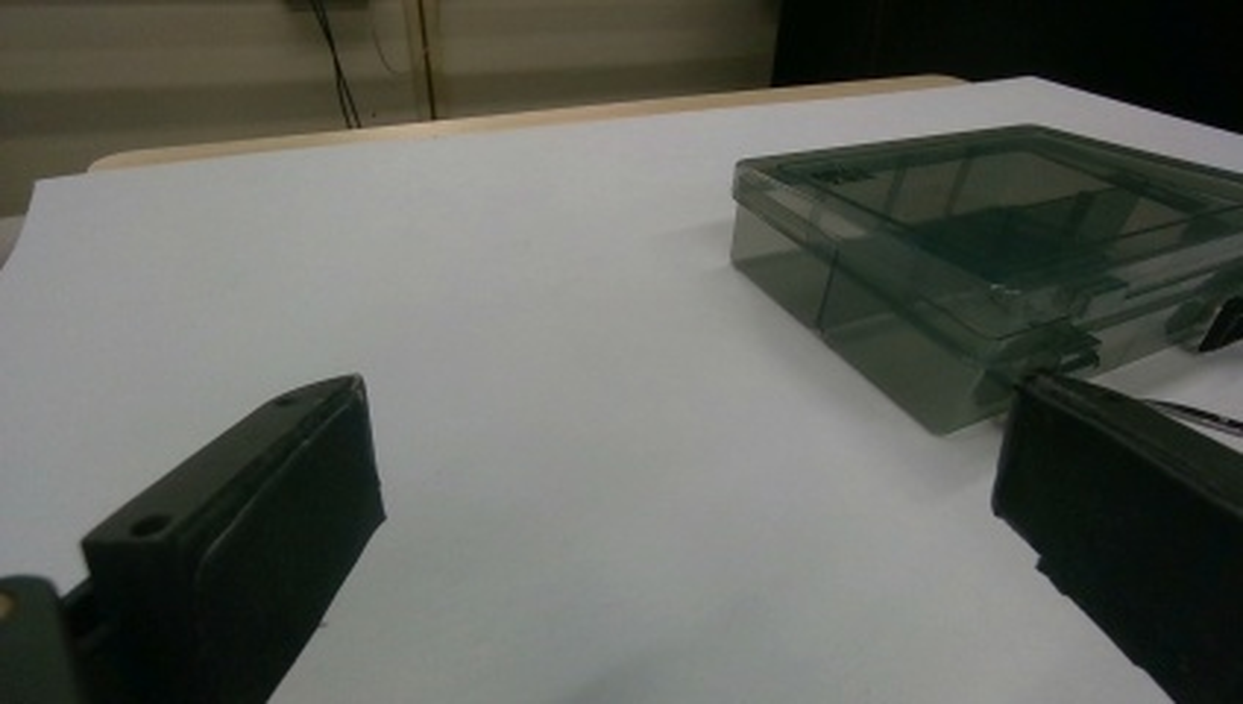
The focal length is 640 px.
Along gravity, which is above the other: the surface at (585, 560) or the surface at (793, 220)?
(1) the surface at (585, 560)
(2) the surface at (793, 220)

(2) the surface at (793, 220)

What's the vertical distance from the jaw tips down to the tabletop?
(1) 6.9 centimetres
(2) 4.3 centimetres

(1) 6.9 centimetres

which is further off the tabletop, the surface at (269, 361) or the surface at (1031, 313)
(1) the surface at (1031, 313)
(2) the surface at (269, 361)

(1) the surface at (1031, 313)

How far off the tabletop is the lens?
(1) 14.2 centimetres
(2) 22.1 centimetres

(1) 14.2 centimetres

